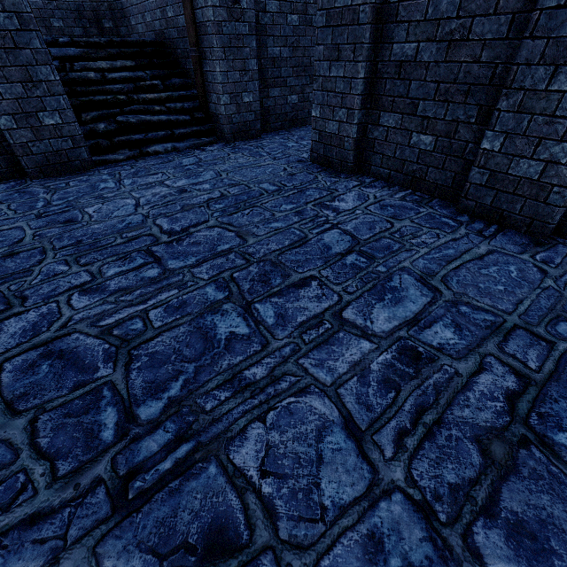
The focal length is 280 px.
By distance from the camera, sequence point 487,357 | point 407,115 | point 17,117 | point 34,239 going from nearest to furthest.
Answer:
point 487,357 → point 34,239 → point 407,115 → point 17,117

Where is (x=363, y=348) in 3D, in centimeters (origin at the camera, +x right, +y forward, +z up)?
(56, 199, -46)

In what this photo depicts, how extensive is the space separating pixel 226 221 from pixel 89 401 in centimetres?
238

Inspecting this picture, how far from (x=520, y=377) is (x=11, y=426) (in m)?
3.05

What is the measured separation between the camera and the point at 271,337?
6.80ft

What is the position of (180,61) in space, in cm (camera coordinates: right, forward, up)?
(-255, 701, 549)

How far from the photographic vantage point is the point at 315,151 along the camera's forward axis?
5.11 metres

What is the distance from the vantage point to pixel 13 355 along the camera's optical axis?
1976 mm

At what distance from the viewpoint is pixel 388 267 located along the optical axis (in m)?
2.72

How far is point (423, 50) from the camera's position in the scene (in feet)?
11.1

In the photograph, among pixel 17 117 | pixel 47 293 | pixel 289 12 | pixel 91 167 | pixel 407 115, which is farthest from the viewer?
pixel 289 12

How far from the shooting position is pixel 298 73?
7.04m

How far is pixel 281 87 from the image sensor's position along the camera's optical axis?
6.93 meters

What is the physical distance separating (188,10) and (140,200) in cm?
434

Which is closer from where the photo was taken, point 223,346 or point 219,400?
point 219,400

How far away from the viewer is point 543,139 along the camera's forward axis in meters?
2.76

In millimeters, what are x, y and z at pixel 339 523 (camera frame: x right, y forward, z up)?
(249, 1257, -1062)

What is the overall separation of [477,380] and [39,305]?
334 centimetres

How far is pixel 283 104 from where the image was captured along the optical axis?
23.6ft

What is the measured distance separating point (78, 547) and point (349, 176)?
4.93 metres

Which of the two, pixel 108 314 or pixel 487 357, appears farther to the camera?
pixel 108 314

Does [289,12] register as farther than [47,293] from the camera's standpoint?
Yes

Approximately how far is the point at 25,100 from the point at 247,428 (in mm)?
5724
